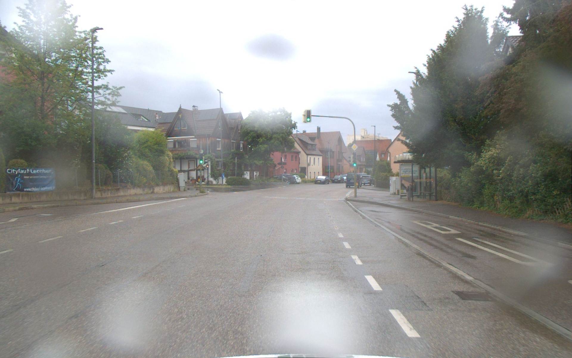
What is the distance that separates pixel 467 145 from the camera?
21.7 meters

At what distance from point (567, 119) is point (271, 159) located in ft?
185

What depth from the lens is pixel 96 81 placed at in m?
26.7

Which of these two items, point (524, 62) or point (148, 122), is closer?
point (524, 62)

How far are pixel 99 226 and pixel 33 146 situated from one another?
33.8ft

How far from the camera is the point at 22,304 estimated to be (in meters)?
5.72

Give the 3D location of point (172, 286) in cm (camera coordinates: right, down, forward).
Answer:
(-169, 149, 683)

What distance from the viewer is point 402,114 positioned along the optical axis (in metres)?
24.9

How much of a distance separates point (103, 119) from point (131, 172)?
3530mm

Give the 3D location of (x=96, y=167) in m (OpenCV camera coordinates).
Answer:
(-10.96, -0.48, 27.23)

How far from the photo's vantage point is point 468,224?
15.8 metres

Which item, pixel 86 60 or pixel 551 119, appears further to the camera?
pixel 86 60

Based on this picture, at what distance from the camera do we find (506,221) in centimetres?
1503

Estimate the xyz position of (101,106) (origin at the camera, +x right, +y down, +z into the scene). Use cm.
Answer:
(-1005, -354, 2559)

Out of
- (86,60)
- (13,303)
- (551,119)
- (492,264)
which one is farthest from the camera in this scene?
(86,60)

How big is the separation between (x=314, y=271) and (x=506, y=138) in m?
13.5

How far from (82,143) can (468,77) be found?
19.5 metres

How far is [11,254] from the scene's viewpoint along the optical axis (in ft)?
29.3

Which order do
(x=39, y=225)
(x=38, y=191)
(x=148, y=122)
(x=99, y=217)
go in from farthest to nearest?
(x=148, y=122)
(x=38, y=191)
(x=99, y=217)
(x=39, y=225)

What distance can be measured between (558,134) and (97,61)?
21801 millimetres

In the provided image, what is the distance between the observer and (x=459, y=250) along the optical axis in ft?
34.6

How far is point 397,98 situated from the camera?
82.2ft

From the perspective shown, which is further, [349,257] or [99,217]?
[99,217]
